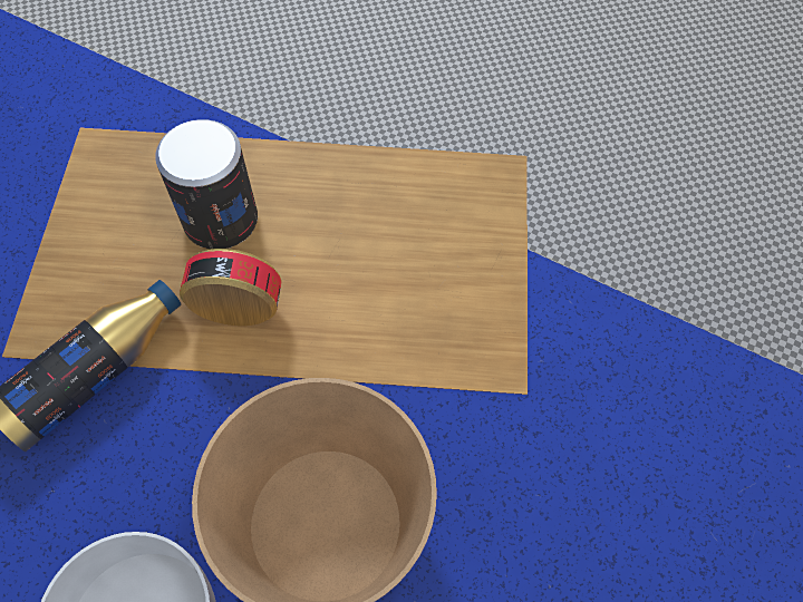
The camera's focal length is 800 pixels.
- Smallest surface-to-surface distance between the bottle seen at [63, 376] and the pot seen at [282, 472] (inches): 5.6 inches
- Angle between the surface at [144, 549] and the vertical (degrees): 7°
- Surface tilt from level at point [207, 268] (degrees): 16°
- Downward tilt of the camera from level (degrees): 62°
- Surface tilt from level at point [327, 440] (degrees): 75°
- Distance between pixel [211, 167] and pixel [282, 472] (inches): 10.5 inches
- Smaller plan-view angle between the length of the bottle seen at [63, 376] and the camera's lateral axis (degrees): 47°
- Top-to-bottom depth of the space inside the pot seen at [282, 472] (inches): 3.9 inches
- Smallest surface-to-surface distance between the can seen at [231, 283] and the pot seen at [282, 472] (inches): 4.2 inches
